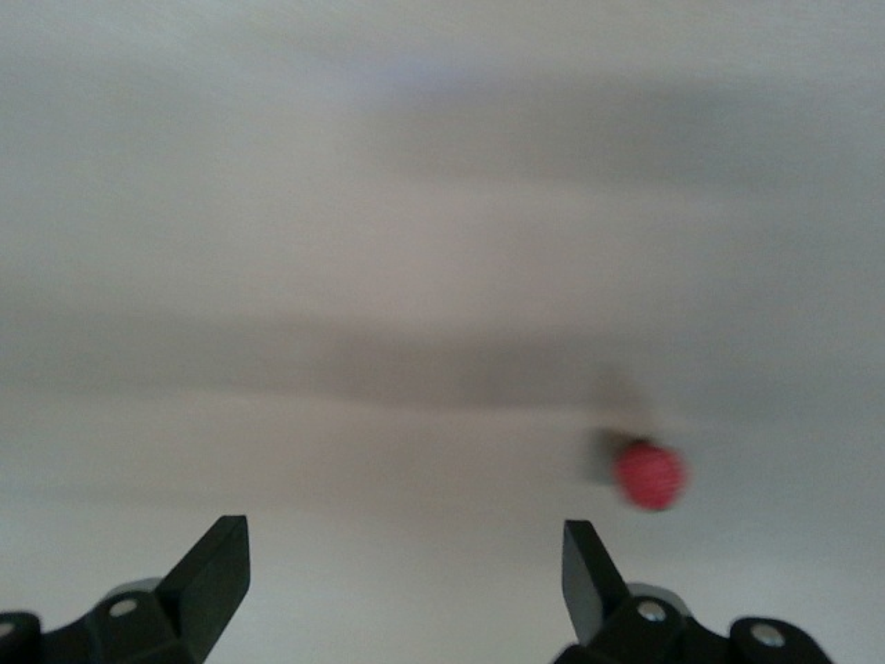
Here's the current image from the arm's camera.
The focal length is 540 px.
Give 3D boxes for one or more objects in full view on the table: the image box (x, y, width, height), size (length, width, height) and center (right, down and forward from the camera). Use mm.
1. red raspberry: [614, 440, 73, 70]; [29, 26, 31]; [96, 62, 250] mm

